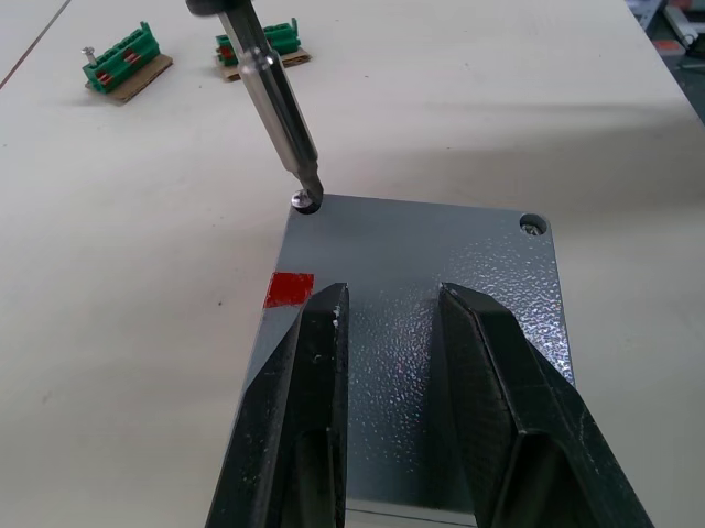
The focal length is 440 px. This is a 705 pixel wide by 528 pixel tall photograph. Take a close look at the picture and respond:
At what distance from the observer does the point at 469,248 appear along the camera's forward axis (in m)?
0.112

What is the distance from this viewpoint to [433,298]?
0.104m

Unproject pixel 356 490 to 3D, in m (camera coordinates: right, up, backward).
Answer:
(0.000, -0.042, -0.080)

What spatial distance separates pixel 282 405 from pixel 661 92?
0.286 m

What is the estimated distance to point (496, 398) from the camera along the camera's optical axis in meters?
0.063

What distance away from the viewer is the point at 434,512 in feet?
0.259

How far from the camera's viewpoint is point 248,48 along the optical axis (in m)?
0.078

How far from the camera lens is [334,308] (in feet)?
0.268

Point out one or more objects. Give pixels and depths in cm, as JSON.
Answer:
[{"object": "thin flat grey plastic lid", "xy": [419, 329], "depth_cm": 10.0}]

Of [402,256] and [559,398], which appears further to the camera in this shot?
[402,256]

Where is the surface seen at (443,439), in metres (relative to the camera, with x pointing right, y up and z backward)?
(0.017, -0.035, -0.085)

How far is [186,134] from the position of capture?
22.7 cm

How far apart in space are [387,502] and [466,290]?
0.045 metres

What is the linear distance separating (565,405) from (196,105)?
0.794 ft

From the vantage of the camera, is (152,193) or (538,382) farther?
(152,193)

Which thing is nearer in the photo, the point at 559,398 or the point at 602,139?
the point at 559,398

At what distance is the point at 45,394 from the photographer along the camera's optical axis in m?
0.146
